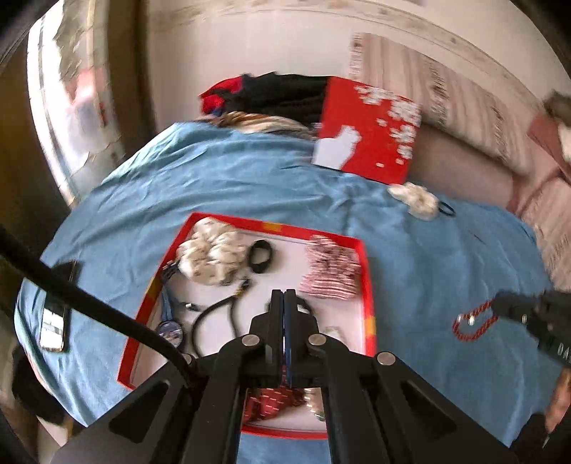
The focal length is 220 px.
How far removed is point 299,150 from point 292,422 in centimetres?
56.1

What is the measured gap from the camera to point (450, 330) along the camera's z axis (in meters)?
0.242

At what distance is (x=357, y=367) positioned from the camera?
6.3cm

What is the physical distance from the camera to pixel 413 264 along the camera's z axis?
0.316m

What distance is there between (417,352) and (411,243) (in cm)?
19.4

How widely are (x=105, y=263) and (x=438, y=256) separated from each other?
583 mm

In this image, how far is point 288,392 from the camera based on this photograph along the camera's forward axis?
16.3cm

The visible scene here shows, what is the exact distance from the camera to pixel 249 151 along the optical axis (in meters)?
0.510

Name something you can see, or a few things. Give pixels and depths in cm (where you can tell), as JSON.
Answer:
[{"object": "phone", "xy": [55, 321]}, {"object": "bracelet", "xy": [475, 323]}, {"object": "red tray", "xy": [368, 286], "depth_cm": 25.7}]

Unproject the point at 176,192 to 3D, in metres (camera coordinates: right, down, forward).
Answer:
(-0.215, -0.092, 0.396)

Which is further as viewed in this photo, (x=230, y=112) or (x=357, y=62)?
(x=230, y=112)

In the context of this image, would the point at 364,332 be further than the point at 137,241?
No

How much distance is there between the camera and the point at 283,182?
44.4cm

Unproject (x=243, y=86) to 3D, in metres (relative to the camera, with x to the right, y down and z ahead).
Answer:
(-0.145, -0.540, 0.632)

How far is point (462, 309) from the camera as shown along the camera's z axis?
26.8 centimetres

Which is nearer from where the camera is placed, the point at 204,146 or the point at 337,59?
the point at 204,146

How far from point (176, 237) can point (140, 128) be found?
0.894m

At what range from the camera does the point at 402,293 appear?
284mm
